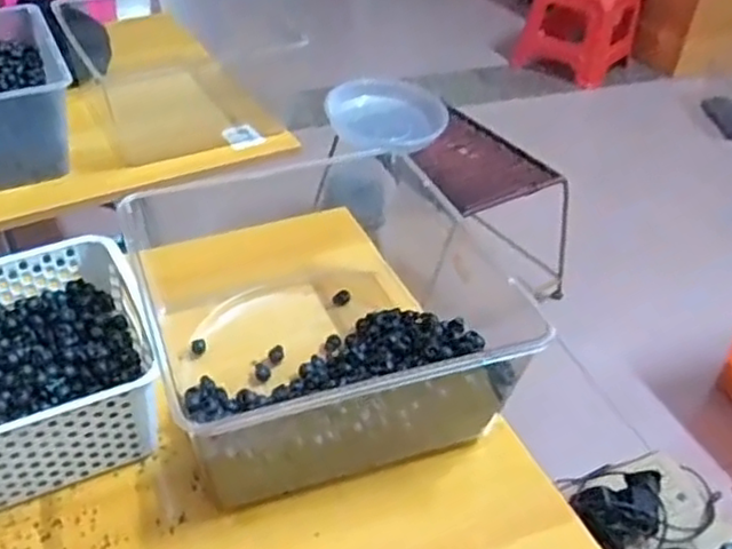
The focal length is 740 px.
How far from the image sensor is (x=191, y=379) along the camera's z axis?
0.684 m

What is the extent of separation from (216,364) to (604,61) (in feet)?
6.492

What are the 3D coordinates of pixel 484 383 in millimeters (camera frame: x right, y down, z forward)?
(93, 88, 614)

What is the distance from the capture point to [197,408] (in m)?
0.635

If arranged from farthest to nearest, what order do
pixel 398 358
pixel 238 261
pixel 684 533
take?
pixel 684 533 → pixel 238 261 → pixel 398 358

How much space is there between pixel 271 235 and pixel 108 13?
78.60 inches

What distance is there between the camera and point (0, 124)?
34.90 inches

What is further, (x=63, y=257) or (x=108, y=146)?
(x=108, y=146)

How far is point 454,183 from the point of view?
1.482 meters

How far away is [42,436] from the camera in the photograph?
1.766ft

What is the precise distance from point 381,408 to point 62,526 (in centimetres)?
27.6

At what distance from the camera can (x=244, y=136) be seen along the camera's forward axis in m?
1.075

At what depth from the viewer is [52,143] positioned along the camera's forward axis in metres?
0.920

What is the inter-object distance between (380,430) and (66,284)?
0.333 meters

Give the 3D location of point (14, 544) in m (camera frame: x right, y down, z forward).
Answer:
(-0.280, 0.215, 0.557)

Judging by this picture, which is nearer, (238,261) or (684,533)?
(238,261)

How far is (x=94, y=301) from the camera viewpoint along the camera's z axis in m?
0.673

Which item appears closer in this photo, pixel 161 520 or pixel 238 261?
pixel 161 520

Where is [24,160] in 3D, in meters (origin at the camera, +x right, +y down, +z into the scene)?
(-0.449, -0.150, 0.918)

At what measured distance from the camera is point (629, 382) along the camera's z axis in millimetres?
1408

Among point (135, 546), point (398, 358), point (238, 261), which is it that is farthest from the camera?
point (238, 261)

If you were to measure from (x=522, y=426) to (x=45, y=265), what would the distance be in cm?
103.6

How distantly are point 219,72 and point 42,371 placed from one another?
2.484 ft
